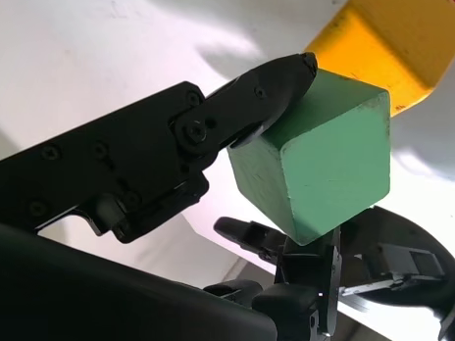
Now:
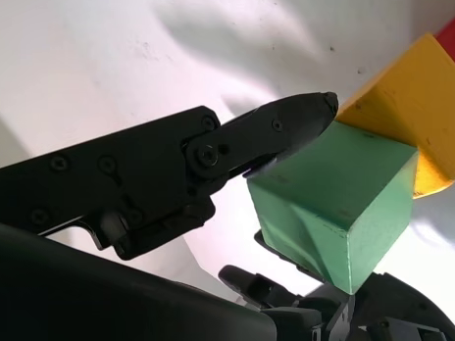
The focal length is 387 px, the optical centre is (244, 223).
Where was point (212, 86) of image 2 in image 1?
[186, 39]
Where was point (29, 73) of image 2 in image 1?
out of view
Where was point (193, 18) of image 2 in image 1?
out of view
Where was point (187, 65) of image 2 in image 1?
[159, 19]
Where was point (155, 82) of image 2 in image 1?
[128, 43]
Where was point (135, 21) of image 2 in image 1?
out of view
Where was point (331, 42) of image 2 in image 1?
out of view
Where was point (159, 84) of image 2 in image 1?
[132, 45]
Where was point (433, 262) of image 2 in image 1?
[421, 192]
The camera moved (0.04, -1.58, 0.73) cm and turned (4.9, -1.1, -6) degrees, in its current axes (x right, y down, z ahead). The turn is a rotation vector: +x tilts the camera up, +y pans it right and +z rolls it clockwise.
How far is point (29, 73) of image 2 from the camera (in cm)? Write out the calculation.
Match in image 1: out of view, so can't triangulate
Depth ≈ 72.8 cm
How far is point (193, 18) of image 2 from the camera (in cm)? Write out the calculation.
Match in image 1: out of view, so can't triangulate
Depth ≈ 34.1 cm
